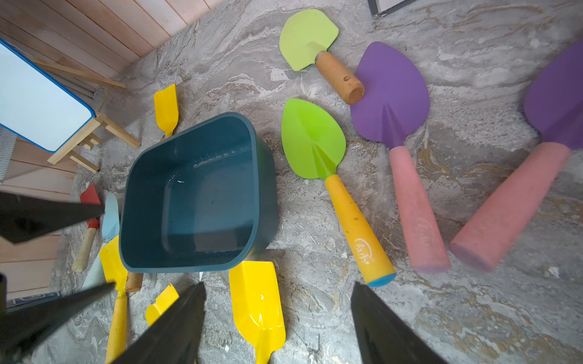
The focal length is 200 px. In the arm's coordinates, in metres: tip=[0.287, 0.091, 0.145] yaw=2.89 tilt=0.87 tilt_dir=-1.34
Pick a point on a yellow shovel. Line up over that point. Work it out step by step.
Yellow shovel: at (258, 316)
Going straight down, the gripper lands at: (344, 266)
Offset right in the picture ≈ -0.101 m
Offset up in the picture ≈ -0.056 m
Picture right, in the arm's axes = (cos(yaw), sin(yaw)) = (cos(2.89), sin(2.89)) = (-0.969, 0.249)
Picture up, in the arm's axes = (-sin(yaw), cos(yaw)) = (-0.249, -0.969)
Move = offset right × picture right + offset up × picture up = -0.101 × (-0.969, 0.249) + (-0.056) × (-0.249, -0.969) = (0.112, 0.029) m
New position = tip + move = (0.287, 0.091) + (0.112, 0.029) = (0.399, 0.120) m
Length of the move = √(0.112² + 0.029²) = 0.116 m
Lined up already (within 0.02 m)? 0.116 ≥ 0.02, so no
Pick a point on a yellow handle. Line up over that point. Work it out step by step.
Yellow handle: at (375, 266)
Going straight down, the gripper lands at: (344, 266)
Offset right in the picture ≈ 0.033 m
Offset up in the picture ≈ 0.005 m
Picture right, in the arm's axes = (cos(yaw), sin(yaw)) = (cos(2.89), sin(2.89)) = (-0.969, 0.249)
Picture up, in the arm's axes = (-sin(yaw), cos(yaw)) = (-0.249, -0.969)
Move = offset right × picture right + offset up × picture up = 0.033 × (-0.969, 0.249) + 0.005 × (-0.249, -0.969) = (-0.033, 0.003) m
New position = tip + move = (0.287, 0.091) + (-0.033, 0.003) = (0.254, 0.094) m
Length of the move = √((-0.033)² + 0.003²) = 0.033 m
Lined up already (within 0.02 m)? 0.033 ≥ 0.02, so no
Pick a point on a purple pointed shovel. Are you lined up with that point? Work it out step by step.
Purple pointed shovel: at (391, 110)
Going straight down, the gripper lands at: (344, 266)
Offset right in the picture ≈ 0.062 m
Offset up in the picture ≈ 0.148 m
Picture right, in the arm's axes = (cos(yaw), sin(yaw)) = (cos(2.89), sin(2.89)) = (-0.969, 0.249)
Picture up, in the arm's axes = (-sin(yaw), cos(yaw)) = (-0.249, -0.969)
Move = offset right × picture right + offset up × picture up = 0.062 × (-0.969, 0.249) + 0.148 × (-0.249, -0.969) = (-0.097, -0.128) m
New position = tip + move = (0.287, 0.091) + (-0.097, -0.128) = (0.190, -0.037) m
Length of the move = √((-0.097)² + (-0.128)²) = 0.161 m
Lined up (within 0.02 m)? 0.161 ≥ 0.02, so no
